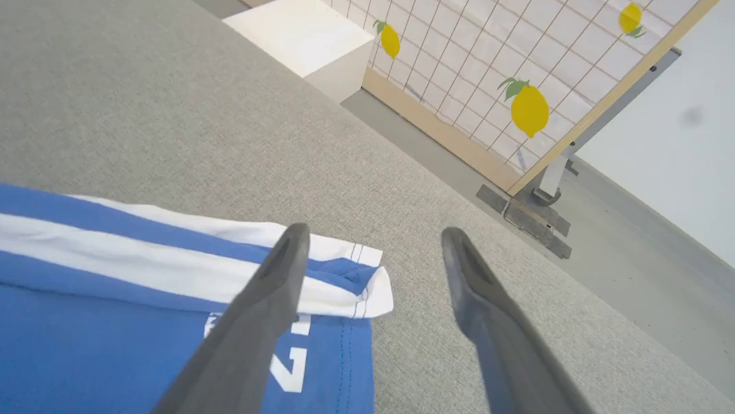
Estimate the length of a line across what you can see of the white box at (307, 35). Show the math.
Real size ~ 27.0 cm
Opposite edges: (263, 4), (363, 75)
Size in pixels = sqrt((363 - 263)**2 + (75 - 4)**2) = 123 px
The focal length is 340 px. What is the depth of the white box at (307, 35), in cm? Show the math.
Depth = focal length * real size / size in pixels = 340 * 27.0 / 123 = 74.6 cm
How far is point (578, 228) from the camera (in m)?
0.826
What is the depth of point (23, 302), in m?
0.146
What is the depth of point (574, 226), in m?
0.826
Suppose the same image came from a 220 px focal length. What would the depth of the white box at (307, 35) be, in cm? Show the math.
Depth = focal length * real size / size in pixels = 220 * 27.0 / 123 = 48.3 cm
